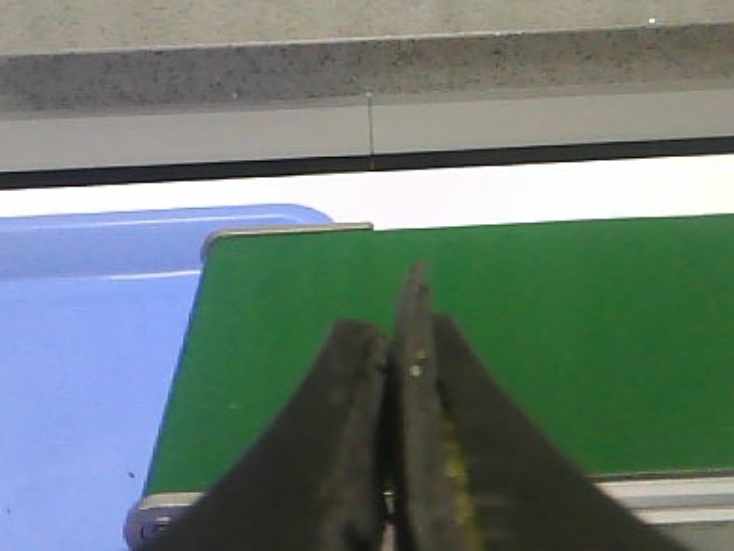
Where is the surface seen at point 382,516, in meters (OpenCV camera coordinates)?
(0.001, 0.023, 0.091)

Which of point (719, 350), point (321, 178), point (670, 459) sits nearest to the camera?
point (670, 459)

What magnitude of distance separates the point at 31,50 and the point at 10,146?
6.9cm

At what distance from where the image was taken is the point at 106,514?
1.309 feet

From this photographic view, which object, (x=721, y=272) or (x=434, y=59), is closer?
(x=721, y=272)

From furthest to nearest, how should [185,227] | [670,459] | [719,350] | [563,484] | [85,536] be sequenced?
[185,227], [85,536], [719,350], [670,459], [563,484]

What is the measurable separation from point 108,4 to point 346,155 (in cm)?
19.4

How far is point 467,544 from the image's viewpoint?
71 mm

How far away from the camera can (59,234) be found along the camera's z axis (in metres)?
0.52

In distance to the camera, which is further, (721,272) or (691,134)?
(691,134)

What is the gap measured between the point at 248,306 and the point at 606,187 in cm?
27.6

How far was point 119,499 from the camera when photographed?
40.5 cm

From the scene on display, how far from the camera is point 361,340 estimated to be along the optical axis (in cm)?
10.5

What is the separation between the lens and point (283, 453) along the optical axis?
0.08 meters

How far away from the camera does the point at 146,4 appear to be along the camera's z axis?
2.031 ft

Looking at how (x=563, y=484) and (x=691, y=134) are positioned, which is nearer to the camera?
(x=563, y=484)

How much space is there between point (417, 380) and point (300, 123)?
0.51 m

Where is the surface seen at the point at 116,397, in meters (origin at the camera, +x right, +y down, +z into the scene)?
(-0.118, 0.056, 0.452)

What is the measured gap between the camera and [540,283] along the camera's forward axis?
0.40 meters

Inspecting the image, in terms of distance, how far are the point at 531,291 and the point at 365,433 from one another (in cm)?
31.3

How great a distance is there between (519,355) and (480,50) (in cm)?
25.7

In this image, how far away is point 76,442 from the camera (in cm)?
43.1

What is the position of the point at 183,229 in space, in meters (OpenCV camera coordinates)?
(-0.101, -0.026, 0.514)
